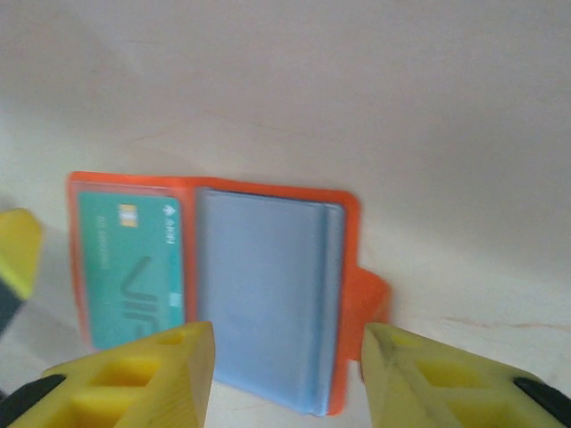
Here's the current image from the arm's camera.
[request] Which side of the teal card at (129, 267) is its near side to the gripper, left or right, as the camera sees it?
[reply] right
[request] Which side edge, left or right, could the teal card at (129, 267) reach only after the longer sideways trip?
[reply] right
